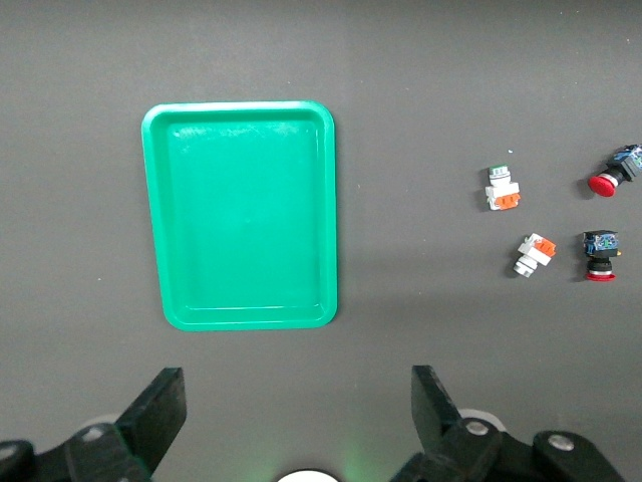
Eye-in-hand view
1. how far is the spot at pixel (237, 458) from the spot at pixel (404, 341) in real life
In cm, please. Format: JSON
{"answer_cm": 36.3}
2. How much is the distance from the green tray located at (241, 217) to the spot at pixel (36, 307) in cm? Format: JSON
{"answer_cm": 36.2}
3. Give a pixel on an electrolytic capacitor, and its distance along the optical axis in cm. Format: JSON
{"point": null, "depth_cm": null}
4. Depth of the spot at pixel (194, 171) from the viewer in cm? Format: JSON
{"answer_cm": 56.8}
